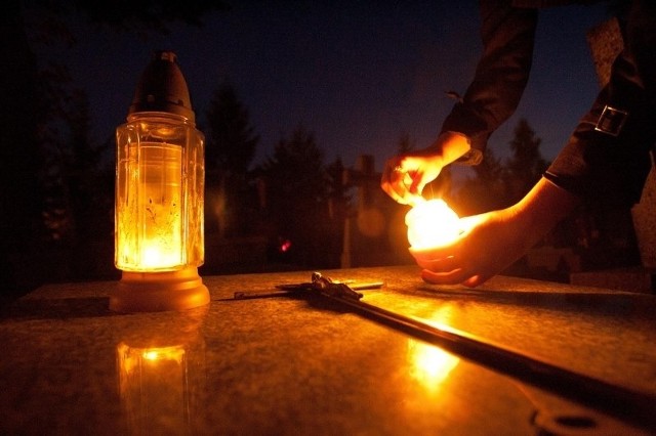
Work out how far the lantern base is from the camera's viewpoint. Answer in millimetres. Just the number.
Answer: 543
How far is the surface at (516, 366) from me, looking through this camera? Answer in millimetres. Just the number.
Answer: 341
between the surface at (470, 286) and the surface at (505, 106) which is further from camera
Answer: surface at (505, 106)
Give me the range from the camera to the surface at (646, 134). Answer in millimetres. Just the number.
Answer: 537
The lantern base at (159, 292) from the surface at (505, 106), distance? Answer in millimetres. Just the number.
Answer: 636
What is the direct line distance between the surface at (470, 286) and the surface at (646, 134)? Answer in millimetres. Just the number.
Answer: 275
